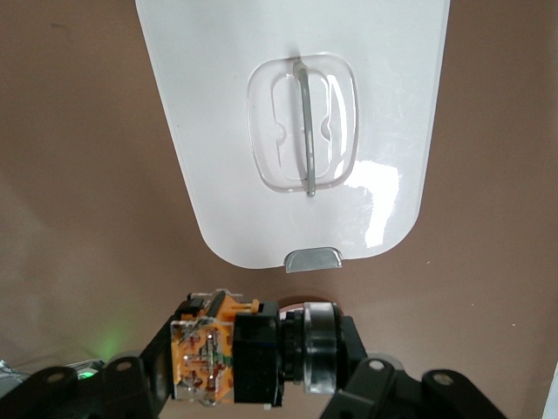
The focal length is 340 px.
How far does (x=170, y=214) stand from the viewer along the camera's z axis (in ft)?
1.72

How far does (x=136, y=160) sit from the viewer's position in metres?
0.47

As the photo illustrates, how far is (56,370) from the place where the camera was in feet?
0.34

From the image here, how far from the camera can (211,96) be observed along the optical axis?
0.931ft

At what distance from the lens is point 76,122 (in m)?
0.44

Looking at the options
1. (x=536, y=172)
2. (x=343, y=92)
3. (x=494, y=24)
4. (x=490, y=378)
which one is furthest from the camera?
(x=490, y=378)

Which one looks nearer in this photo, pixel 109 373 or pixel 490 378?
pixel 109 373

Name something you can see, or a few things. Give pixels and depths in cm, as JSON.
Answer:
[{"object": "box lid", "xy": [296, 131], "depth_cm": 30.3}, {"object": "orange switch", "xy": [229, 360], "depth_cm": 12.5}]

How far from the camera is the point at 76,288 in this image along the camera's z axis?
0.60 metres

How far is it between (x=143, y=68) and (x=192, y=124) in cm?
17.6

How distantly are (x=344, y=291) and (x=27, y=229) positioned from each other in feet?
1.78

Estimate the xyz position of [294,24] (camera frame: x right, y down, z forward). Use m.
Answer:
(0.010, -0.144, 0.256)

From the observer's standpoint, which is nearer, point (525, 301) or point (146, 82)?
point (146, 82)

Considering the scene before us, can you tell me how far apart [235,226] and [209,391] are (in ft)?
0.78

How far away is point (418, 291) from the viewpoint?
2.097 ft

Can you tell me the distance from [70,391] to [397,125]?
29.4 centimetres

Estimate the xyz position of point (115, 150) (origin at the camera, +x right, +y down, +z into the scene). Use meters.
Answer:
(-0.230, -0.087, 0.465)

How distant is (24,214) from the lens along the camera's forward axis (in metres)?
0.52
